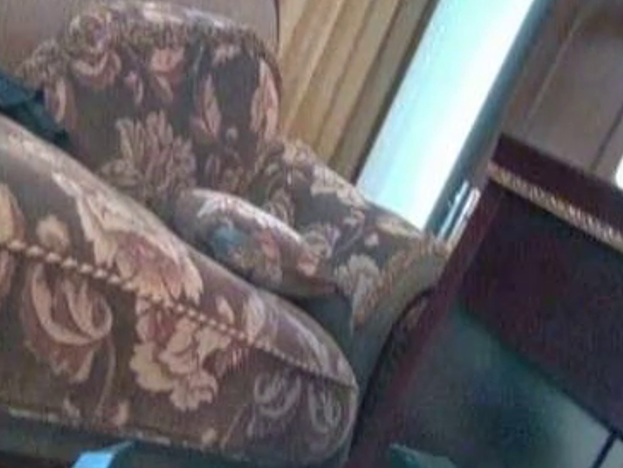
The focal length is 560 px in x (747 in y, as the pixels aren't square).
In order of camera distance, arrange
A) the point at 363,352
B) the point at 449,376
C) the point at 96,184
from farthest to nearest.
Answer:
the point at 363,352, the point at 96,184, the point at 449,376

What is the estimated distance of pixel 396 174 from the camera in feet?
10.00

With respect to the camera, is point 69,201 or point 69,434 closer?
point 69,201

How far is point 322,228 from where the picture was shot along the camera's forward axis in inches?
60.79

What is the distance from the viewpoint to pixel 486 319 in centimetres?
71.0

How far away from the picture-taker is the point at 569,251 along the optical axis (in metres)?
0.68

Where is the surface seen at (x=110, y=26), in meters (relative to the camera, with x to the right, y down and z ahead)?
(-0.496, -0.383, 1.342)

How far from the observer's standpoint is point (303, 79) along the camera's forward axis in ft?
10.55

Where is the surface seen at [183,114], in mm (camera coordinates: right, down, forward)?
(-351, -245, 1508)

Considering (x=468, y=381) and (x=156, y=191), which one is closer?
(x=468, y=381)

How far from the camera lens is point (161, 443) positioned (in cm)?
85.9

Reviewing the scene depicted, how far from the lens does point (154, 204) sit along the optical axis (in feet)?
4.65

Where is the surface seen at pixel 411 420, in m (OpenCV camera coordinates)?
(0.127, 0.182, 0.736)

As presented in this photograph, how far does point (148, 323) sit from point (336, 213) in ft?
2.78

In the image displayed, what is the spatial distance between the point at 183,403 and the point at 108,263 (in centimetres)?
22.6

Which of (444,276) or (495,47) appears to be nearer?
(444,276)

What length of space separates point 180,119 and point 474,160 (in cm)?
153.6

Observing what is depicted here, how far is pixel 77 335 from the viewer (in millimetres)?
718

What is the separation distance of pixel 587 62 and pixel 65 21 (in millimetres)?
2286

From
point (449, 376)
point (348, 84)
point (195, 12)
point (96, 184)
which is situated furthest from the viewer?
point (348, 84)

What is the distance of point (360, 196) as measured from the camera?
1651 millimetres

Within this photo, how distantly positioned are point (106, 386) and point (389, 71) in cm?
306.5

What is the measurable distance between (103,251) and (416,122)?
2.48 m
